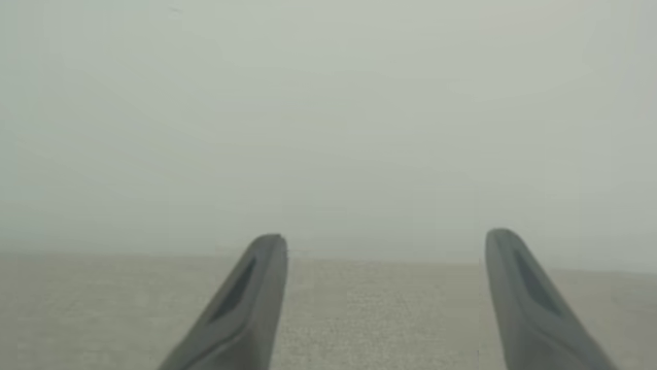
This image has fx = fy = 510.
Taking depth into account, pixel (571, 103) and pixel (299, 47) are 31.5 cm apart.
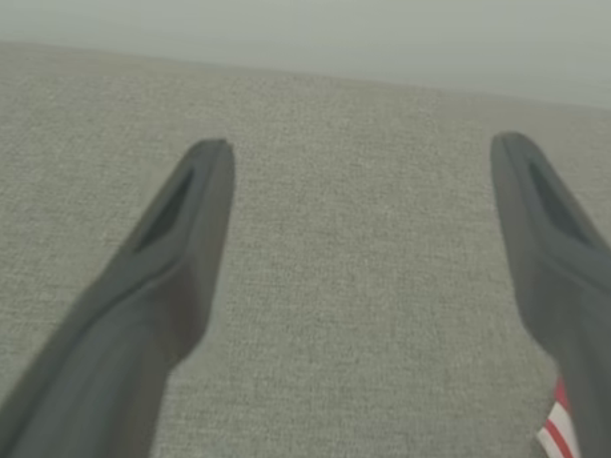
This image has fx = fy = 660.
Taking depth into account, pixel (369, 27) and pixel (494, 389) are 43.0 cm apart.
